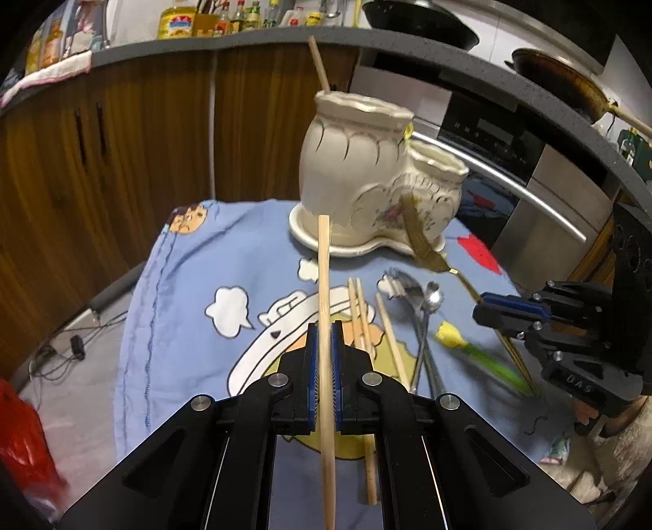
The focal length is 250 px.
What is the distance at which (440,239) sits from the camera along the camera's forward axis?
11.14 inches

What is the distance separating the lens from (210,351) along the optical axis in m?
0.158

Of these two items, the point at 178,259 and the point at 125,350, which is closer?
the point at 125,350

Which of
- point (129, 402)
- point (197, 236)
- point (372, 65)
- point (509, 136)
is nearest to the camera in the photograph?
point (129, 402)

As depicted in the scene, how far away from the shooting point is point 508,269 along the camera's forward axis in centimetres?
43.4

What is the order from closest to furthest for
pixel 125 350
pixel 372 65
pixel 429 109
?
pixel 125 350 < pixel 429 109 < pixel 372 65

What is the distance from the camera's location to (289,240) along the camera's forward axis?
0.260m

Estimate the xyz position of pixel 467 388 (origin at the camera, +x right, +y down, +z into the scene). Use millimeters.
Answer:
(118, 100, 169)

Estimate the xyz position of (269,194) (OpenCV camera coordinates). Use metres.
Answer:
(-0.166, -0.219, 0.699)

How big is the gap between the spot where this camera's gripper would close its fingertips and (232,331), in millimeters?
83

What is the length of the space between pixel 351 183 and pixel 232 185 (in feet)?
2.314

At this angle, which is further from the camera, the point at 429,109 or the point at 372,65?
the point at 372,65

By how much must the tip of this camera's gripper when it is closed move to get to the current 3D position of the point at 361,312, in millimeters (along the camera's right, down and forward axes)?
(31, 2, 82)

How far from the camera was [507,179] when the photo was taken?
1.037ft

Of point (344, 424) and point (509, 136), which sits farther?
point (509, 136)

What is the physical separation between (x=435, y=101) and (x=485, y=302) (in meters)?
0.391

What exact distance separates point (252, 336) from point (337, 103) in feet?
0.595

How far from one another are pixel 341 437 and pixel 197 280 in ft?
0.549

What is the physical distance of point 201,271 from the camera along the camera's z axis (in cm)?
20.4

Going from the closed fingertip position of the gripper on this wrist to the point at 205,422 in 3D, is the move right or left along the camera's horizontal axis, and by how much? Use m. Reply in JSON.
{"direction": "left", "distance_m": 0.034}

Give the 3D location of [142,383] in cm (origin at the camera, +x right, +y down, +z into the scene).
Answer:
(-12.5, 7.8, 12.4)

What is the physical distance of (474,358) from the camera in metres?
0.191

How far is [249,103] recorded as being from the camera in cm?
55.3

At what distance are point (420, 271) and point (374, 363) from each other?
130 mm

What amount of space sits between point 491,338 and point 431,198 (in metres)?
0.155

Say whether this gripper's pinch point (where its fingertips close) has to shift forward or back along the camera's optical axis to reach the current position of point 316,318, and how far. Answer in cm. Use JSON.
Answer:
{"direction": "forward", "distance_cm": 6.8}

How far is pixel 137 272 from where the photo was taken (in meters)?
0.686
